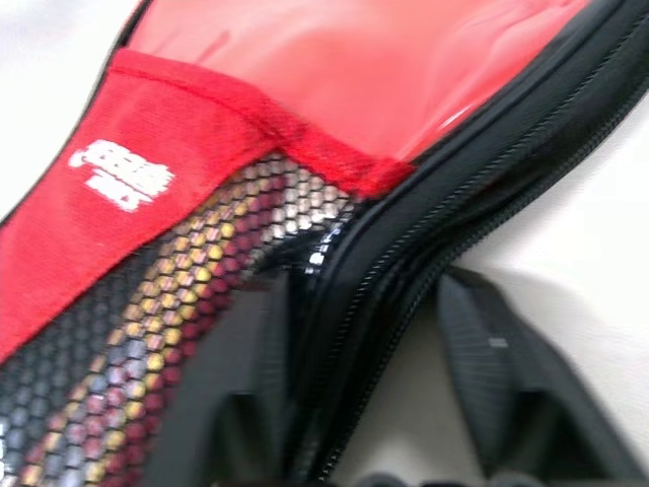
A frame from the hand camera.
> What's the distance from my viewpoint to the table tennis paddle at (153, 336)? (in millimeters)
88
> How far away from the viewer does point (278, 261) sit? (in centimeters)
9.3
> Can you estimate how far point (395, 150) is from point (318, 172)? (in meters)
0.020
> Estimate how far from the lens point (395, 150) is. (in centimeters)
9.9
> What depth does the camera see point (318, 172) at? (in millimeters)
97
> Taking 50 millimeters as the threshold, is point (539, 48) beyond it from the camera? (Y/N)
Y.
